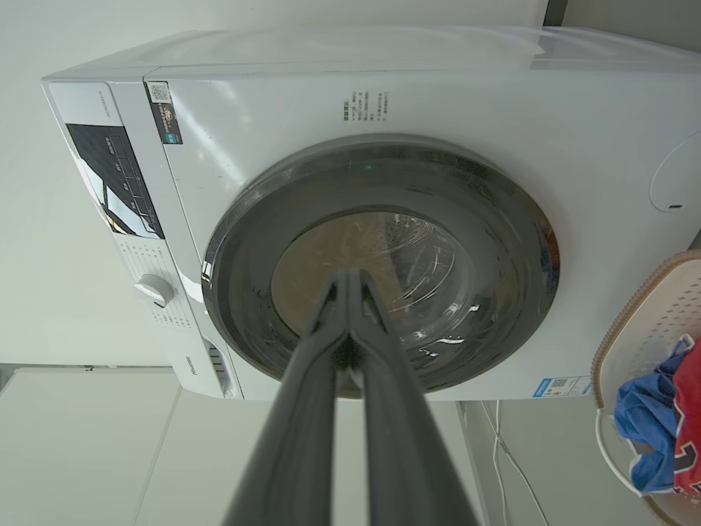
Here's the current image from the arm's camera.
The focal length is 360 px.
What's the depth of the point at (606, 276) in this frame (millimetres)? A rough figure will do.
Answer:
Depth: 539 millimeters.
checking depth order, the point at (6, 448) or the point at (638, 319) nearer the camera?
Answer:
That would be the point at (638, 319).
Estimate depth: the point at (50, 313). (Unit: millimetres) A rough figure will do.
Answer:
About 1287 millimeters.
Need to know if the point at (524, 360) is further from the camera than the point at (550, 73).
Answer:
Yes
